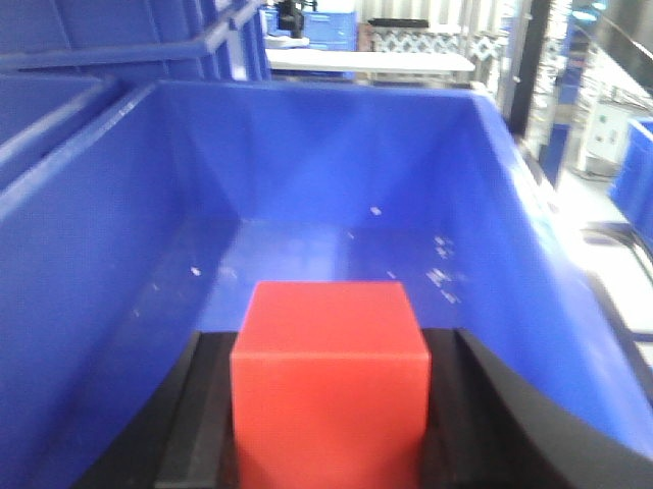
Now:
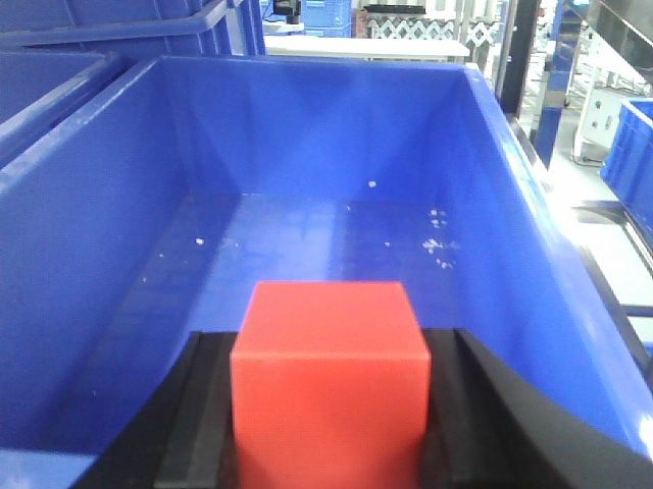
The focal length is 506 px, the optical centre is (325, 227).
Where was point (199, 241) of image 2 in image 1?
[195, 272]
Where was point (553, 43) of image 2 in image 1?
[562, 59]
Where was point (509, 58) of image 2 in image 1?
[518, 79]
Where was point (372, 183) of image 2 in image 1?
[377, 210]
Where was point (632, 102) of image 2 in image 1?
[641, 122]
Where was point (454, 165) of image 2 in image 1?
[461, 194]
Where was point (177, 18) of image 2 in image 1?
[176, 42]
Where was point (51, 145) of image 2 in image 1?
[38, 180]
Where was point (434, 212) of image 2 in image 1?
[440, 240]
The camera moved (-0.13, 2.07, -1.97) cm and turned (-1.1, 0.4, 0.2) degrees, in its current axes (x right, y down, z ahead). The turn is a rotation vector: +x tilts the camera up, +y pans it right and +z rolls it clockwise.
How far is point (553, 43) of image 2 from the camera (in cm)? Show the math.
Same point in image 1: (562, 59)
Lens distortion: small
Without the rotation = (562, 59) rotated by (1.1, -0.4, -0.2) degrees = (559, 48)
Disparity in x = 559 - 553 = 6 px, too small to triangulate
Depth by eye ≈ 88.4 cm
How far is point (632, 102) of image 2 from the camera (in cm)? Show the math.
Same point in image 1: (641, 122)
Lens distortion: small
Without the rotation = (641, 122) rotated by (1.1, -0.4, -0.2) degrees = (637, 111)
Disparity in y = 111 - 102 = 9 px, too small to triangulate
Depth by eye ≈ 95.0 cm
